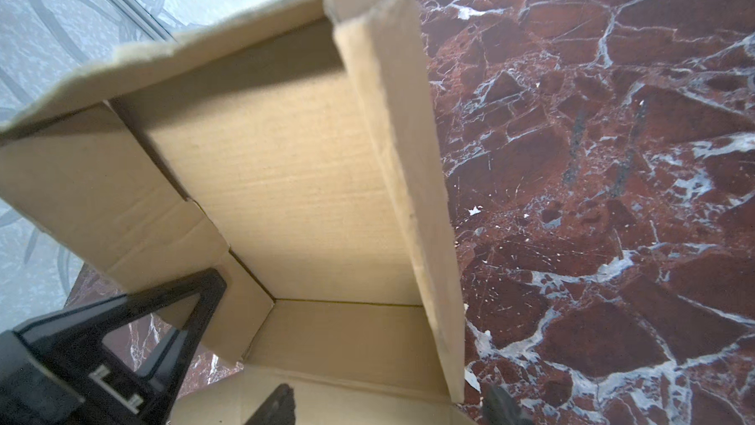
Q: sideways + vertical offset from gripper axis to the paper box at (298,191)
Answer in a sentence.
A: It's 0.041 m left and 0.043 m up in the gripper's frame.
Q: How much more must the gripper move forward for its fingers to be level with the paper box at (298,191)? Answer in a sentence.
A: The approach depth from the fingertips to the paper box at (298,191) is about 0.072 m.
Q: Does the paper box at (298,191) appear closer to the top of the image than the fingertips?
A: Yes.
